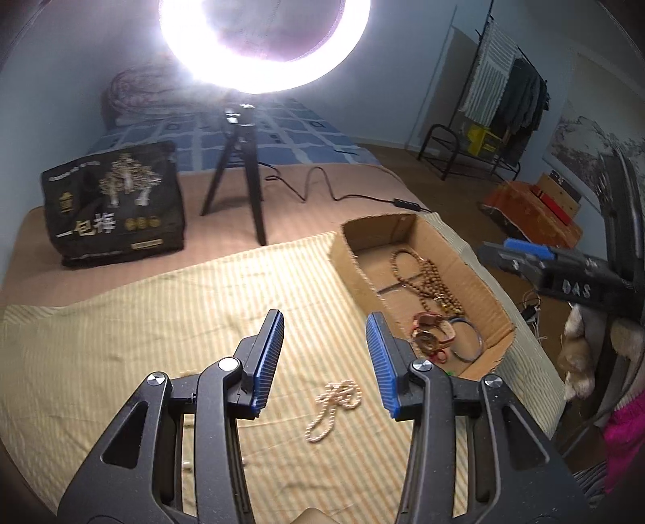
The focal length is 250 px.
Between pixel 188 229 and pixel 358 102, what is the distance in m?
1.696

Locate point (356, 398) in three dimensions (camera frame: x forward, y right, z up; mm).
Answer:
(228, 35, -151)

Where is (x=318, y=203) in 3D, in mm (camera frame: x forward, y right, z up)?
(471, -9, 98)

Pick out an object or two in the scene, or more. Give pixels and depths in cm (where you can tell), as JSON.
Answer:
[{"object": "cardboard box", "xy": [348, 258], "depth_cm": 29.6}, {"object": "wooden bead necklace", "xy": [423, 278]}, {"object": "striped yellow cloth", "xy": [121, 343], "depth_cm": 19.9}, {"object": "pearl necklace", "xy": [333, 406]}, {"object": "black printed bag", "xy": [115, 202], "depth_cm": 24.4}, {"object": "black tripod", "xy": [250, 161], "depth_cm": 31.2}]

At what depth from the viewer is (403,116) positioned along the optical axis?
176.8 centimetres

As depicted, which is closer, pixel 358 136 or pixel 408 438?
pixel 408 438

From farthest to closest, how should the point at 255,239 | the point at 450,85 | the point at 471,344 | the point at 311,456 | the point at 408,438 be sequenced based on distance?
the point at 450,85, the point at 255,239, the point at 471,344, the point at 408,438, the point at 311,456

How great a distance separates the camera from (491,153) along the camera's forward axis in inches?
69.89

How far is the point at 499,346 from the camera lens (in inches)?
10.43

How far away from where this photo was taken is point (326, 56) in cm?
25.4

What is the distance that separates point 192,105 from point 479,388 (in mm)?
1144

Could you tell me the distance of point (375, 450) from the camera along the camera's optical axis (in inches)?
7.42

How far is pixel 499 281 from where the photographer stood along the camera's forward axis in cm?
97.0

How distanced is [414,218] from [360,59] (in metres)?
1.583

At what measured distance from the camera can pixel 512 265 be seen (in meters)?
0.143

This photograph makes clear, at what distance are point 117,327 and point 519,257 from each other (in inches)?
15.78

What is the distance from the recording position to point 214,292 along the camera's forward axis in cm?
28.3

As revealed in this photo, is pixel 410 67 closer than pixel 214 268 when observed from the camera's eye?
No
